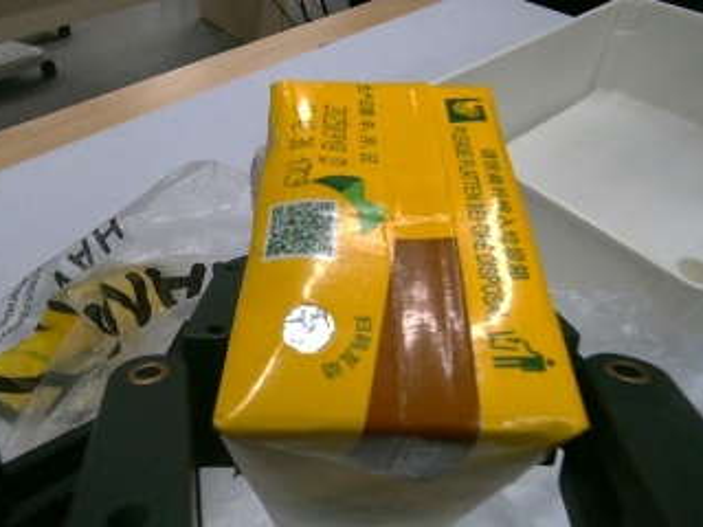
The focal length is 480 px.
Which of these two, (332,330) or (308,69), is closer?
(332,330)

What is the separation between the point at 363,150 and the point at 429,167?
0.039 ft

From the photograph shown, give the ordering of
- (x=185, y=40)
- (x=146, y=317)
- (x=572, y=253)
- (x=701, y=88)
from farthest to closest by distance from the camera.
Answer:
(x=185, y=40)
(x=701, y=88)
(x=572, y=253)
(x=146, y=317)

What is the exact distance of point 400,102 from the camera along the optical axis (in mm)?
93

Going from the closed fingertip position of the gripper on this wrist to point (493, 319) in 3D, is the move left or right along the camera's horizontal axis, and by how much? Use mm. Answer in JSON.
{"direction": "right", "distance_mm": 21}

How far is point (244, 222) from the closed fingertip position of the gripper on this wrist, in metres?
0.126

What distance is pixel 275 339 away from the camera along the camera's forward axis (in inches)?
2.62

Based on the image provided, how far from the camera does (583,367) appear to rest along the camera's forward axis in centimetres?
7.8

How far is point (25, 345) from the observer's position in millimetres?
173

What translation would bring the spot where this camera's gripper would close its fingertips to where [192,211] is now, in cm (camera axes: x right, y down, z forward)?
(-7.6, -3.2, 10.9)

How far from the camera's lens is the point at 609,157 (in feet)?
1.325

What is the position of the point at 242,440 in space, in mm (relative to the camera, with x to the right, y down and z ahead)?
(-14, 23, 62)

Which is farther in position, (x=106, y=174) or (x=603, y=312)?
(x=106, y=174)

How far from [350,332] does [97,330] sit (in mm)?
141

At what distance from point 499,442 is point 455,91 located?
66 millimetres

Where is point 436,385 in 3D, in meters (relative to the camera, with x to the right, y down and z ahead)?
(0.011, 0.016, 0.065)

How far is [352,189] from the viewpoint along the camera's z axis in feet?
0.266

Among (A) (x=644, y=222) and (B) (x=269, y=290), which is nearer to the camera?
(B) (x=269, y=290)

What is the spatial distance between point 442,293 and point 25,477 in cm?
6.5

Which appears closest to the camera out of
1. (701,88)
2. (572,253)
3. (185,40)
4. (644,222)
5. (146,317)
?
(146,317)

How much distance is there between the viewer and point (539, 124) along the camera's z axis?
43.1 cm

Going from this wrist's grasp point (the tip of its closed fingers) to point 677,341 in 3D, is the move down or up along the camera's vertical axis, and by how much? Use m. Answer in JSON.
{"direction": "down", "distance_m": 0.030}

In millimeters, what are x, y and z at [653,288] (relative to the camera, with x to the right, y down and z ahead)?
(136, 11, 227)

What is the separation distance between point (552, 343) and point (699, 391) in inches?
9.56

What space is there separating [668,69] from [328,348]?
490 mm

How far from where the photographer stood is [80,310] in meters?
0.171

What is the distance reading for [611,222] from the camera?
1.150 ft
